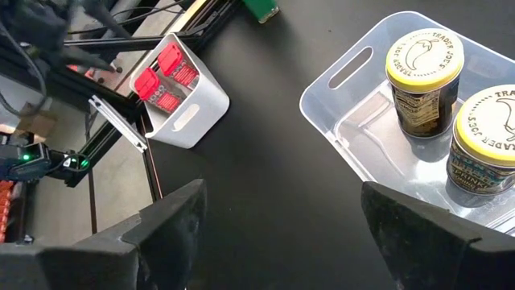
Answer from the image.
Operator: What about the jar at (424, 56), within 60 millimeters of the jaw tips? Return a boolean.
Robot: false
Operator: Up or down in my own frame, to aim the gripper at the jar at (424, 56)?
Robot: up
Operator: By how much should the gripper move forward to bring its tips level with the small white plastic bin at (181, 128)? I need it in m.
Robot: 0.291 meters
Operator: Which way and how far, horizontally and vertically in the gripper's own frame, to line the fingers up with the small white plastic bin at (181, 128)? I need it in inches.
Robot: left 5.3 inches, down 2.3 inches
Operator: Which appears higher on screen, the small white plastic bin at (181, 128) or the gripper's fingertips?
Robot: the small white plastic bin at (181, 128)
